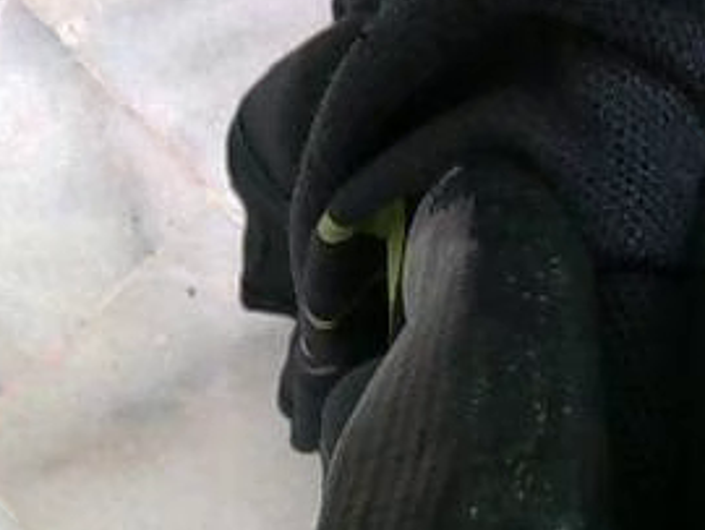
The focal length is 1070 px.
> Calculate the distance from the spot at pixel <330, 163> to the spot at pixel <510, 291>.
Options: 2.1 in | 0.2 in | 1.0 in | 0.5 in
2.1 in
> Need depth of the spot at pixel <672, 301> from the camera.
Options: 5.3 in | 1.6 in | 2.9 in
2.9 in
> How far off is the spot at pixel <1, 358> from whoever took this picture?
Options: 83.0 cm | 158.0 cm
83.0 cm
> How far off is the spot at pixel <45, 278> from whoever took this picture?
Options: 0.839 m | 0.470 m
0.839 m
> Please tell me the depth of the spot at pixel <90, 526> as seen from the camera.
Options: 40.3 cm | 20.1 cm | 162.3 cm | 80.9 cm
80.9 cm
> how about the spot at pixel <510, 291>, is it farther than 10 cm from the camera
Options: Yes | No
No
